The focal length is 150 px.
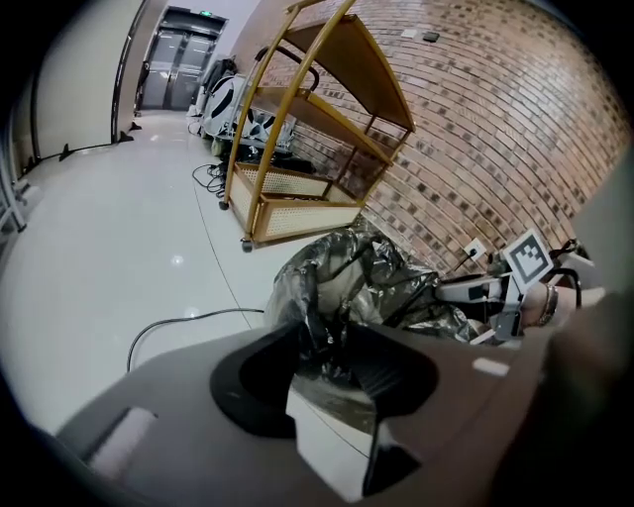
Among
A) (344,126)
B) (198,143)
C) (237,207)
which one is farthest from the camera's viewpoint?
(198,143)

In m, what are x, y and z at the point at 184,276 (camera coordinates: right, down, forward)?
(-0.352, 0.066, 0.307)

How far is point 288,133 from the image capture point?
1056mm

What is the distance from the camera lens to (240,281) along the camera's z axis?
1.243ft

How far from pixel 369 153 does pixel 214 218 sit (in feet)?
2.887

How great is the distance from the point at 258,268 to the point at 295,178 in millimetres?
522

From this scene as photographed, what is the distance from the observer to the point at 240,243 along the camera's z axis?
0.472 m

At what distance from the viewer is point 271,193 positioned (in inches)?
27.39

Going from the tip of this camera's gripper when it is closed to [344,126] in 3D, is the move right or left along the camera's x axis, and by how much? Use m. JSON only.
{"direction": "right", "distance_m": 0.054}

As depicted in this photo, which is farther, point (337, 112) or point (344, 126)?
point (344, 126)

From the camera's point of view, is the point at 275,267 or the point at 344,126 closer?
the point at 344,126

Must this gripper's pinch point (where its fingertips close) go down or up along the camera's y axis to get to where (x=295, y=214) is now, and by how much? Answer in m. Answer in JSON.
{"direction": "up", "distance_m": 0.177}

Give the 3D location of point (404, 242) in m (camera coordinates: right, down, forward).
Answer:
(0.474, -0.052, 0.783)

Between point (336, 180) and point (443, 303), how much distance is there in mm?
905

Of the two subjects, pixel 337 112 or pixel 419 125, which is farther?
pixel 419 125

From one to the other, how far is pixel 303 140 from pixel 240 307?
1288 millimetres

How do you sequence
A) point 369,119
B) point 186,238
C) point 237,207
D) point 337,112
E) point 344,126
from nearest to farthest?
point 337,112 → point 344,126 → point 186,238 → point 237,207 → point 369,119

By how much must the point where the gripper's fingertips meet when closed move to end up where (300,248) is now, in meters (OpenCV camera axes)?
(-0.089, -0.066, 0.487)

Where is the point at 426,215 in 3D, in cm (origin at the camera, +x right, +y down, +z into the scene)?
(54.9, -18.7, 67.5)

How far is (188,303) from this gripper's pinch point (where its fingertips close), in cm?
36.3

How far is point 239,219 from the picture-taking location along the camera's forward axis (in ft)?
1.673

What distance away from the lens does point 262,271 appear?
436 mm

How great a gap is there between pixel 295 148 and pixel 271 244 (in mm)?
1055

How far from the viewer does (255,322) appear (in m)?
0.324

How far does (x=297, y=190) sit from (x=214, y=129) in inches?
28.73

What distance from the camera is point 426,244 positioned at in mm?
706

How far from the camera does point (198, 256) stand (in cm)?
36.4
